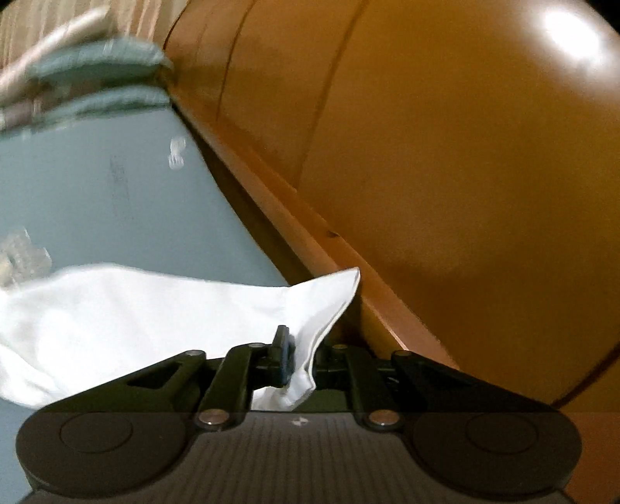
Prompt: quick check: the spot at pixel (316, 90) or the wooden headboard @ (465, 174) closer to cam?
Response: the wooden headboard @ (465, 174)

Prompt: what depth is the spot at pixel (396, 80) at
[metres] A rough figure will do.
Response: 0.15 m

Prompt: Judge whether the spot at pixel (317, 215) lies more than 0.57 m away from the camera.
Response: no

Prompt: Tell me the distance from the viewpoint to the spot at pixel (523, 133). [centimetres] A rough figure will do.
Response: 9 cm

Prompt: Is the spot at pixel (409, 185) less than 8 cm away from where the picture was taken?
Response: no

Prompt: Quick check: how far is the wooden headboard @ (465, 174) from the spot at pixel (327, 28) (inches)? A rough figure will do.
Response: 7 in

